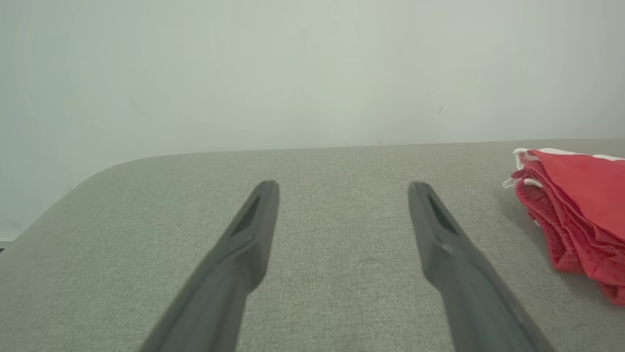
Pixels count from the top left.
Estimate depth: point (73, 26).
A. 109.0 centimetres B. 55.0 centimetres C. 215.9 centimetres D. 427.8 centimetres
B
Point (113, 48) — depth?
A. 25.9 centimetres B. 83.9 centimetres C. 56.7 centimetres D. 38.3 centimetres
C
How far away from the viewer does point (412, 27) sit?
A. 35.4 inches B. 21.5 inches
B
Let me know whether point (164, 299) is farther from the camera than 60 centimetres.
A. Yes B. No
B
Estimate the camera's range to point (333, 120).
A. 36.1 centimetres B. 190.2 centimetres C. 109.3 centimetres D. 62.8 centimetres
D
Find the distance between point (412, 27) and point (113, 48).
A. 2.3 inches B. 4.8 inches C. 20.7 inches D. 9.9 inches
C
